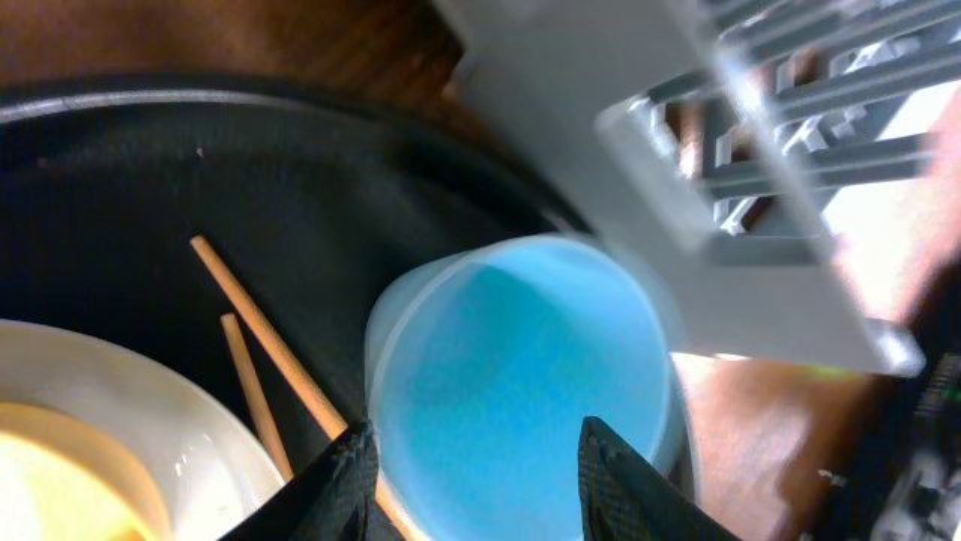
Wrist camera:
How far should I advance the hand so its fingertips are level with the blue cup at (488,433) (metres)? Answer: 0.043 metres.
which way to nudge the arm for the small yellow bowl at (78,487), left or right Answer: Going by the photo, left.
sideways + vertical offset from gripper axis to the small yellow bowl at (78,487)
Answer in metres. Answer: The gripper should go 0.125 metres left and 0.055 metres down.
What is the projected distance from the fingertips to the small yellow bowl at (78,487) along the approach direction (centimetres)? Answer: 3.5 centimetres in the pointing direction.
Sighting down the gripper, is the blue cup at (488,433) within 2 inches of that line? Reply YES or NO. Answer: YES
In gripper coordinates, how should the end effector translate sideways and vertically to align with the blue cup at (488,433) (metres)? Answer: The alignment correction needed for the blue cup at (488,433) in the gripper's own frame is 0.003 metres right and 0.039 metres down.
